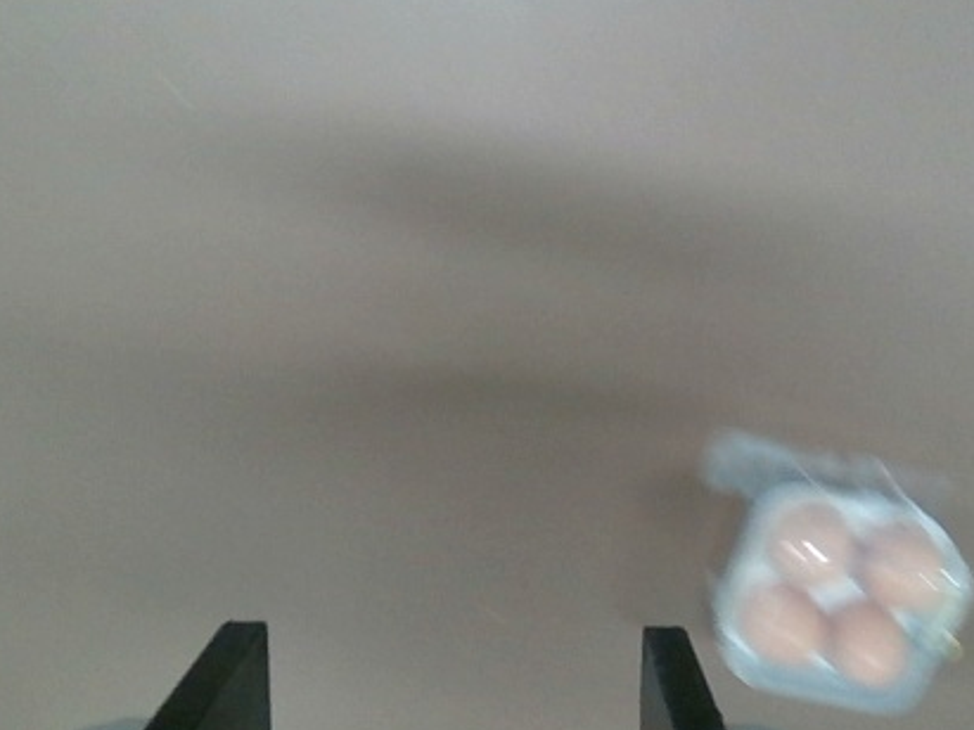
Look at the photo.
What distance is the brown egg at x=780, y=622 from the camera at (centimetres)? Approximately 46cm.
How much is the width of the brown egg at x=780, y=622 (centimetres)? Somewhere near 4cm.
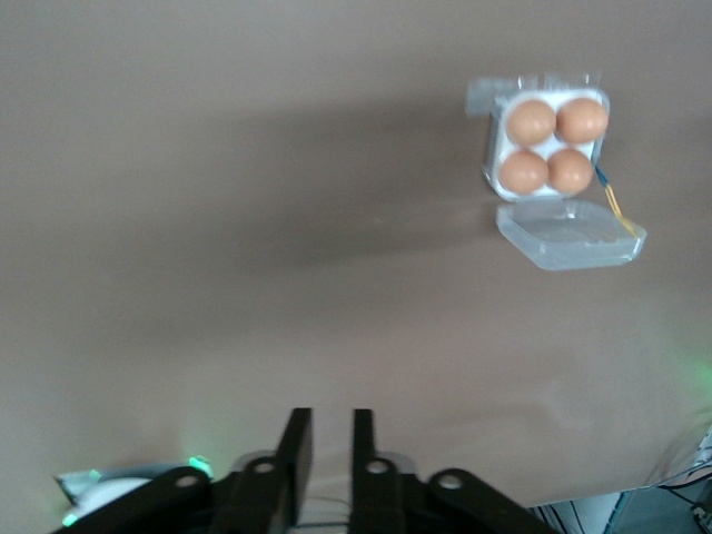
What distance is the lid at x=599, y=239 from the camera at (centimetres)? Approximately 36cm.
